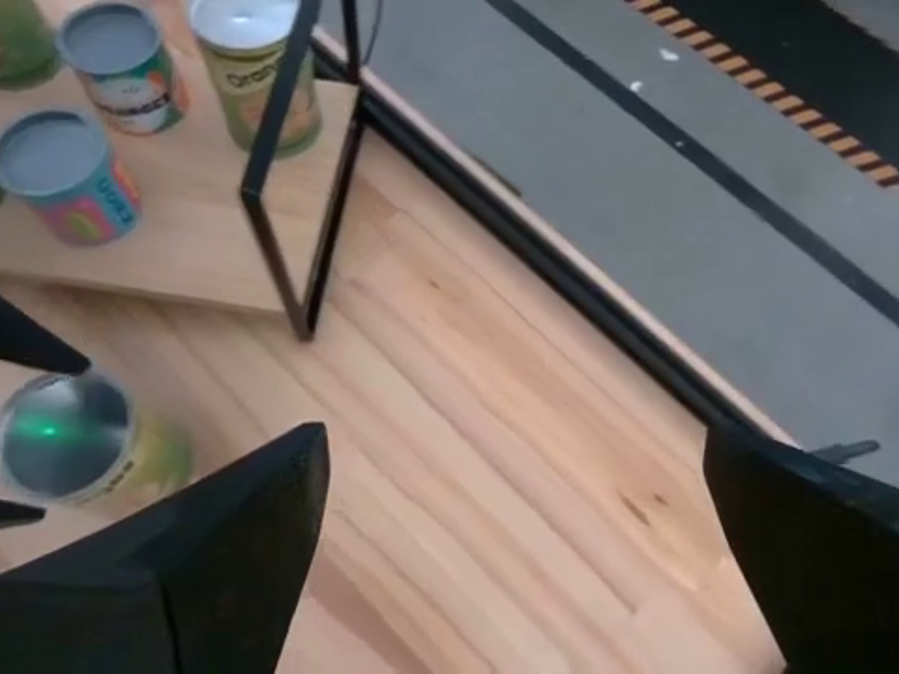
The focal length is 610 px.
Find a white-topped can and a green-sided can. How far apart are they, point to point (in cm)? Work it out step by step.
White-topped can: pixel (242, 29), depth: about 35.6 cm
Green-sided can: pixel (85, 450), depth: about 30.6 cm
Gap across the image: about 24.6 cm
Depth gap = 35.6 - 30.6 = 5.0 cm
Distance = sqrt(gap across the image^2 + depth gap^2) = sqrt(24.6^2 + 5.0^2) = 25.1 cm
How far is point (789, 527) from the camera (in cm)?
8.5
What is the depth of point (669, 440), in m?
0.443
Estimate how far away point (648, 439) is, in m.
0.442
